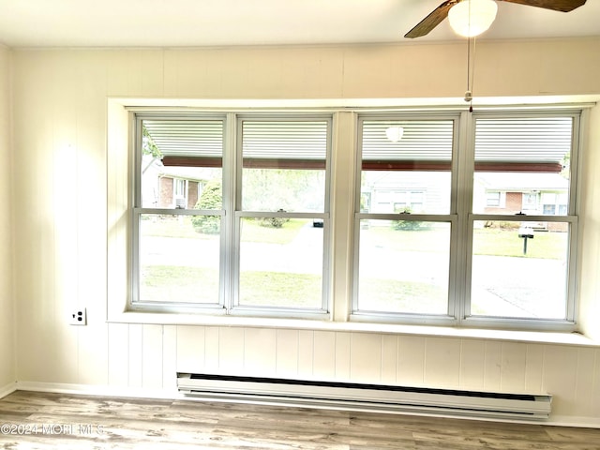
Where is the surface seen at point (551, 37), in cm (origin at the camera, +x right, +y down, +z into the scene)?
(166, -124, 207)

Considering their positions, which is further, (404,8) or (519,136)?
(519,136)

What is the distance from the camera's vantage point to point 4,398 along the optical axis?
232 centimetres

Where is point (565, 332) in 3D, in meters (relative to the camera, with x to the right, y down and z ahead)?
(1.98, 0.80, 2.33)

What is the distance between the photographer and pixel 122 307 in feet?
8.23

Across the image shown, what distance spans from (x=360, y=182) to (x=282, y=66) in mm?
1030

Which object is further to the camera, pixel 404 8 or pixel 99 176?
pixel 99 176

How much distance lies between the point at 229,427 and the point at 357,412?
2.95ft

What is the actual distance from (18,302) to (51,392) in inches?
29.0

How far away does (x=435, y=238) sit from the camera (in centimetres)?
244

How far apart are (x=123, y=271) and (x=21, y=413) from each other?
1.12 metres

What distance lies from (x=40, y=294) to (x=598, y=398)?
161 inches

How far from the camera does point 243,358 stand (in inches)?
92.8

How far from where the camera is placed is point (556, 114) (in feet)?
7.59

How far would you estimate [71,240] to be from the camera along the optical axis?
7.82 feet

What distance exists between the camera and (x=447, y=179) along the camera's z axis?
7.95ft

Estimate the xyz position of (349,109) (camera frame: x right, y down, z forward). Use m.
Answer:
(0.37, -0.87, 2.36)

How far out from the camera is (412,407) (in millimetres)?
2229

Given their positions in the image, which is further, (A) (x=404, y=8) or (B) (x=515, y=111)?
(B) (x=515, y=111)

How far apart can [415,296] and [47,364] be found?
9.56 feet

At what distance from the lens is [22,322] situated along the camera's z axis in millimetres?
2422
